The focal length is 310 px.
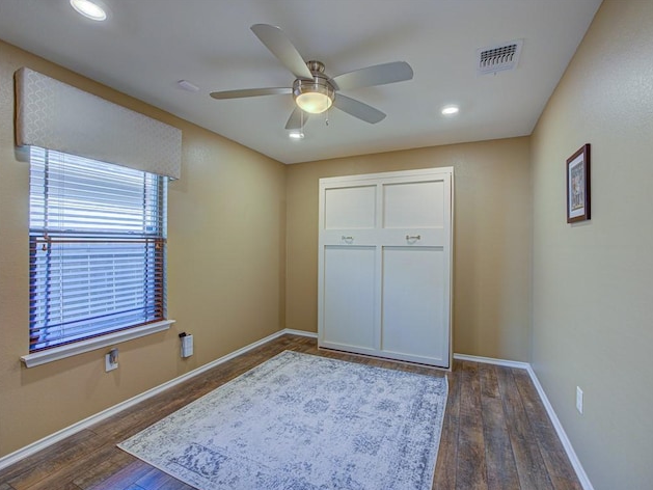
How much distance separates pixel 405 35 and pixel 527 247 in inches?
99.9

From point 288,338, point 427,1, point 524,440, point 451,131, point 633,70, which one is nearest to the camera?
point 633,70

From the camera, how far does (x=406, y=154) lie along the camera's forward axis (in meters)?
3.75

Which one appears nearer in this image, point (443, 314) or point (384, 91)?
point (384, 91)

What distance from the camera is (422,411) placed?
237 cm

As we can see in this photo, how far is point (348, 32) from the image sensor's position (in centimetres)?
168

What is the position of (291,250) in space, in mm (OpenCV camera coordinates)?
(-515, 84, 4497)

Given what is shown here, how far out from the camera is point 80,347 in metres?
2.10

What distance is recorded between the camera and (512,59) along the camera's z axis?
1.90 m

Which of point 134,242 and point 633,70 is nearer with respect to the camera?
point 633,70

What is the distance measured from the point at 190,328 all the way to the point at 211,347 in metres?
0.37

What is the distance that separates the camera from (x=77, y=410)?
2111 mm

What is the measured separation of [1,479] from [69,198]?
164cm

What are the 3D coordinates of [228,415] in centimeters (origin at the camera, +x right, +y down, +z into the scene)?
(-73, 127, 230)

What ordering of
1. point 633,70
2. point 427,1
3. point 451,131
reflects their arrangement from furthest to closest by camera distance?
point 451,131 > point 427,1 > point 633,70

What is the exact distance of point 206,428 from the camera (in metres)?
2.14

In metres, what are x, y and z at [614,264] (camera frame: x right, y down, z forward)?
(1.28, 0.09, 1.37)

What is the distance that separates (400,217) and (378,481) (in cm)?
240

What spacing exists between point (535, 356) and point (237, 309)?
3.09m

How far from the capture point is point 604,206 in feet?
4.83

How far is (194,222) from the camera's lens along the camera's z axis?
301 cm

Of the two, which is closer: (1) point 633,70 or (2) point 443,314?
(1) point 633,70

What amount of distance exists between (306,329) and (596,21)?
4.01 metres
